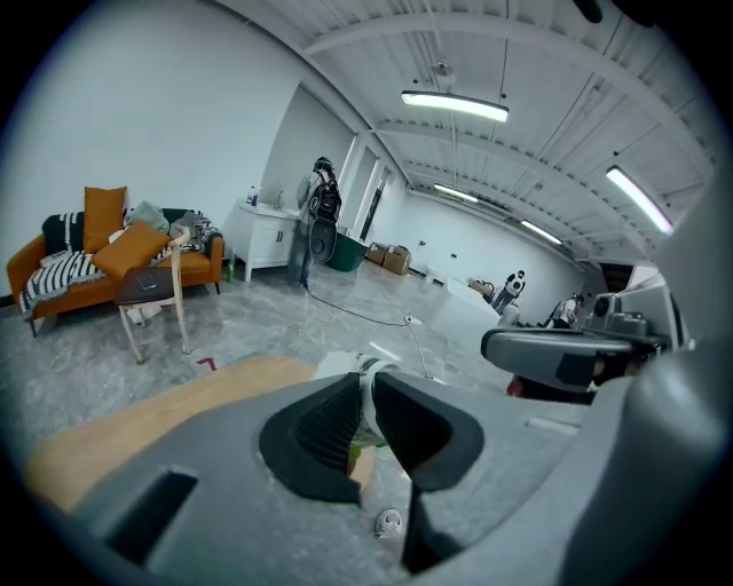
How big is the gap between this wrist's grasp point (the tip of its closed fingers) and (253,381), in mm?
514

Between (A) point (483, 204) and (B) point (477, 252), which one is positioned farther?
(B) point (477, 252)

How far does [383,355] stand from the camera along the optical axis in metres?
1.436

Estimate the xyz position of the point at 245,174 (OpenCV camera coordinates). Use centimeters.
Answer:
(-133.8, -125.3, 150.4)

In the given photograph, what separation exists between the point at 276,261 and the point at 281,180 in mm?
1115

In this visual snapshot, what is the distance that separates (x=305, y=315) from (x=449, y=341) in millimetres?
1769

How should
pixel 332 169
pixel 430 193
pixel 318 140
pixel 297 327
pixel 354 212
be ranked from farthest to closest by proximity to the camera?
pixel 430 193
pixel 354 212
pixel 318 140
pixel 332 169
pixel 297 327

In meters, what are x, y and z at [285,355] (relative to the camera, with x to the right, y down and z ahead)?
(-0.543, 0.471, 1.074)

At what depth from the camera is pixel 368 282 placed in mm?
3110

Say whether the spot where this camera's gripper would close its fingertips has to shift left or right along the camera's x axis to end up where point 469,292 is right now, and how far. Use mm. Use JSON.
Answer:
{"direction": "right", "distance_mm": 1681}

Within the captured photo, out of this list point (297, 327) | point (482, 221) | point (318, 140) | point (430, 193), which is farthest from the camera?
point (430, 193)

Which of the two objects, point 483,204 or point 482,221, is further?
point 482,221

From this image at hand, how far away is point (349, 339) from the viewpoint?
1.493 metres

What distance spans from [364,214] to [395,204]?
1705 mm

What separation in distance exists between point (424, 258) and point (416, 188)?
2.384 metres

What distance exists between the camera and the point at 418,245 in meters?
5.621

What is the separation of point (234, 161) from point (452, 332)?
3.244 meters

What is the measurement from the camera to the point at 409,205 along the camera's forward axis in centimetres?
547.7

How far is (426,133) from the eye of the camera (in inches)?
87.32

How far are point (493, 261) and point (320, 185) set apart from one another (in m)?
5.310

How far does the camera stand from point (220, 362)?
2.644 feet

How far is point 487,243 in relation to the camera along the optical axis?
459.5 cm

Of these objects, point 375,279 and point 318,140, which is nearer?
point 318,140

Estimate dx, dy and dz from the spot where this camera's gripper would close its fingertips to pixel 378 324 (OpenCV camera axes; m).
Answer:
(0.135, 0.369, 1.778)

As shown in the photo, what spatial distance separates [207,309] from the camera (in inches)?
43.65

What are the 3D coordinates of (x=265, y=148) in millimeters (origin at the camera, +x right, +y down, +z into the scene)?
(-1159, -1600, 1513)

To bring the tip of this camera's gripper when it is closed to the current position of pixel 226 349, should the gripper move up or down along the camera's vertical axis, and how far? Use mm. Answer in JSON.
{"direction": "down", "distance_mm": 354}
